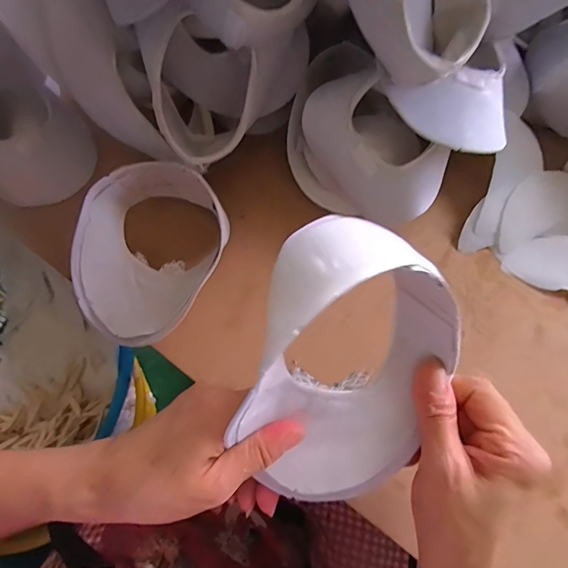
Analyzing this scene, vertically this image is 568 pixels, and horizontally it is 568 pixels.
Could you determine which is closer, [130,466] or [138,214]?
[130,466]

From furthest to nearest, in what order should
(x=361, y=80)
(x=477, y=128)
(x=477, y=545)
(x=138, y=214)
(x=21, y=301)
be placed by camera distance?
(x=21, y=301), (x=138, y=214), (x=361, y=80), (x=477, y=128), (x=477, y=545)

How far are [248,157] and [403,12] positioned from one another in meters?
0.195

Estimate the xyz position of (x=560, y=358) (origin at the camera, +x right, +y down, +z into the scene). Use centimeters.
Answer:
(21.9, 5.9, 32.4)

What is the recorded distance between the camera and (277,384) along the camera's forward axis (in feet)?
0.692

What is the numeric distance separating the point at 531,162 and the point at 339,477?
1.041ft

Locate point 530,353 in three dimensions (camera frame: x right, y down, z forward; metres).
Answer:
(0.197, 0.056, 0.328)

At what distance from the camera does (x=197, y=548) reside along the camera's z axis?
0.375 metres

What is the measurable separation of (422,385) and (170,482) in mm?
145

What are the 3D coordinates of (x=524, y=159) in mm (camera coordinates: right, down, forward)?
(213, -111, 363)

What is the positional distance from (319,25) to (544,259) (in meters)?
0.307

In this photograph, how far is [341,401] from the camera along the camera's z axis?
237 millimetres

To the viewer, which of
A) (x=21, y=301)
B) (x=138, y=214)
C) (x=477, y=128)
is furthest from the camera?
(x=21, y=301)

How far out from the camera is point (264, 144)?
412 millimetres

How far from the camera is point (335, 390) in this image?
237 mm

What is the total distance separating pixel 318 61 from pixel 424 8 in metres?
0.138

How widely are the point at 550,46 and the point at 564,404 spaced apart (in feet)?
1.016

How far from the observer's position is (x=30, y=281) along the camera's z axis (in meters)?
0.924

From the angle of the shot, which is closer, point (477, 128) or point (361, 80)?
point (477, 128)

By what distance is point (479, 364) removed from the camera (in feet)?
1.100

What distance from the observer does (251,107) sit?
337 millimetres

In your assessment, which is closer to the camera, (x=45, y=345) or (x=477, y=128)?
(x=477, y=128)

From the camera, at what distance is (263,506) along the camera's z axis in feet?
0.791
